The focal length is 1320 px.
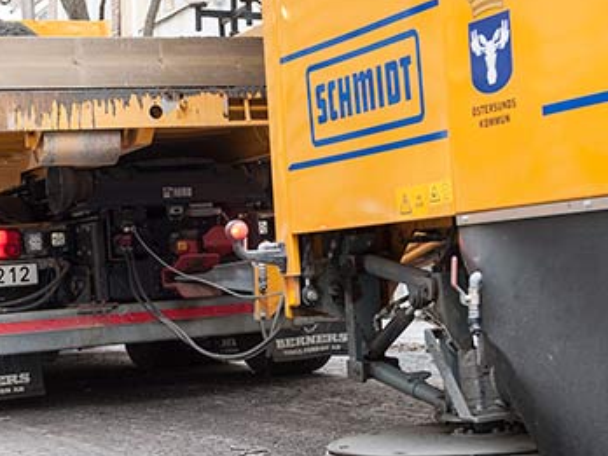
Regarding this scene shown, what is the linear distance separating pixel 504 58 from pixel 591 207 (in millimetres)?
545

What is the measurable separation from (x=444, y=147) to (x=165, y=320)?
436cm

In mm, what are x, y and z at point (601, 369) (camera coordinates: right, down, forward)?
(836, 397, 3714)

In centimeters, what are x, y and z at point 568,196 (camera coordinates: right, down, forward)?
(74, -9, 369)

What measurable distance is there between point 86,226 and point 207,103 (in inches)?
65.3

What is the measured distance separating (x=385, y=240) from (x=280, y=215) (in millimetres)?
436

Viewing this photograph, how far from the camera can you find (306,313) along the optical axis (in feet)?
17.8

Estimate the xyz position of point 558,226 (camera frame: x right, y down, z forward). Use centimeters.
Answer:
(72, 0, 377)

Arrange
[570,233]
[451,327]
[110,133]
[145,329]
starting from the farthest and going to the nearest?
[145,329] > [110,133] > [451,327] > [570,233]

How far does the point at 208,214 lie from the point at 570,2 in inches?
200

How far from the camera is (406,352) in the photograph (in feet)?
24.9

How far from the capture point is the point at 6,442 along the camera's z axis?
7.33m

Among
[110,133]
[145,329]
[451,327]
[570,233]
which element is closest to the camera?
[570,233]

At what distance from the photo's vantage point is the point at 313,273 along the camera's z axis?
518 centimetres

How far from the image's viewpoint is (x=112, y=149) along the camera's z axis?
700 cm

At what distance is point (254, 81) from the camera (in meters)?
7.22

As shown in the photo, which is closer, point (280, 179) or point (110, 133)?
point (280, 179)

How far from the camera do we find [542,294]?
3891 millimetres

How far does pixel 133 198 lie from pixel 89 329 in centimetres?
86

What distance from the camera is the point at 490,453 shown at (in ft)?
14.0

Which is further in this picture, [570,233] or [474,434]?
[474,434]

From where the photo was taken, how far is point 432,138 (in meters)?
4.25

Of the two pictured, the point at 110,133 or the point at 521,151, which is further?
the point at 110,133
